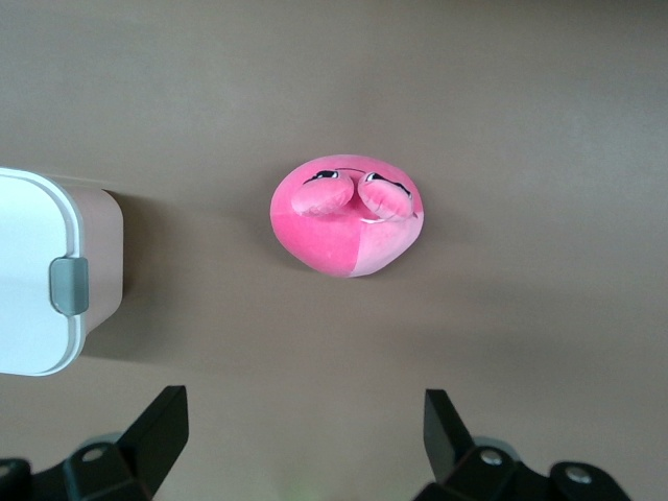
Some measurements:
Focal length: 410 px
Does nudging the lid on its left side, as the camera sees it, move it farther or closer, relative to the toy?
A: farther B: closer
B: closer

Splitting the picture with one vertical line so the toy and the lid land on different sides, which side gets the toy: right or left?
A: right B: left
A: right

